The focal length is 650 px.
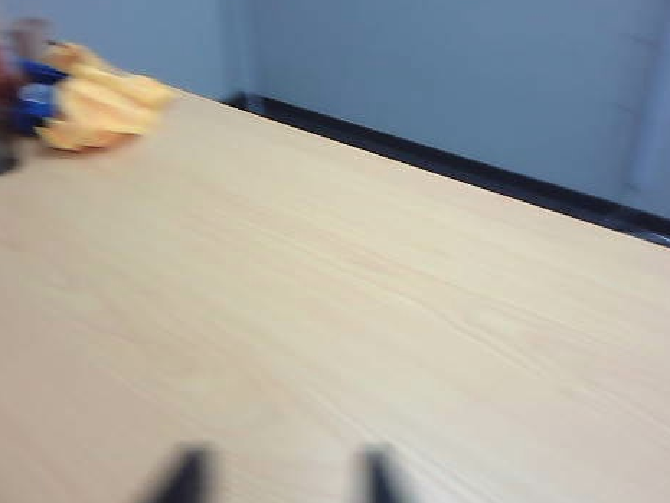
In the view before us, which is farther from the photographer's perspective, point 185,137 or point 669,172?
point 669,172

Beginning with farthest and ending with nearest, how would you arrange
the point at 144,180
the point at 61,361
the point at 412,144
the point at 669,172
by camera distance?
the point at 412,144, the point at 669,172, the point at 144,180, the point at 61,361

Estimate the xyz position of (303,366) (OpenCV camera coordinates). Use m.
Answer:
(-0.026, 0.094, 0.543)

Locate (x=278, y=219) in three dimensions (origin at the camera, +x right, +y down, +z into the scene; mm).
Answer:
(-62, -35, 724)

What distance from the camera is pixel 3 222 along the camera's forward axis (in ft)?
2.457

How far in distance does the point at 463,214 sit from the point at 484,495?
340mm

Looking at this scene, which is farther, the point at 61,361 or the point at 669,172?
the point at 669,172

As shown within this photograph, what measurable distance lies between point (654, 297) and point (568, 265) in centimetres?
8.0

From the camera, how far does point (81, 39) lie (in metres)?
2.036

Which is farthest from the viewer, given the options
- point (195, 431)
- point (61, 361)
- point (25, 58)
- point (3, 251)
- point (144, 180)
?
point (25, 58)

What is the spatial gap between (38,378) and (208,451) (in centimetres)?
17.2

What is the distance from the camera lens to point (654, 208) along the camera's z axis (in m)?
1.894

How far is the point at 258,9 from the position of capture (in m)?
2.461

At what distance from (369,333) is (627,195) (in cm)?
161.4

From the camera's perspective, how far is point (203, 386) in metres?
0.532

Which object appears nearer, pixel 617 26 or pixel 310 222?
pixel 310 222

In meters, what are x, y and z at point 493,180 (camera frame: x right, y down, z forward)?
(0.543, -0.242, 2.224)

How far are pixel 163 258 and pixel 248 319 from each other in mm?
140

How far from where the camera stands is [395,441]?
1.569 feet

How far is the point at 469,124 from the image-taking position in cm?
214.7

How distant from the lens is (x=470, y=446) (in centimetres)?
47.2

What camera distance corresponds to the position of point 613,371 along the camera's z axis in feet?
1.709

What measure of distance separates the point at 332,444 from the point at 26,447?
0.733 feet
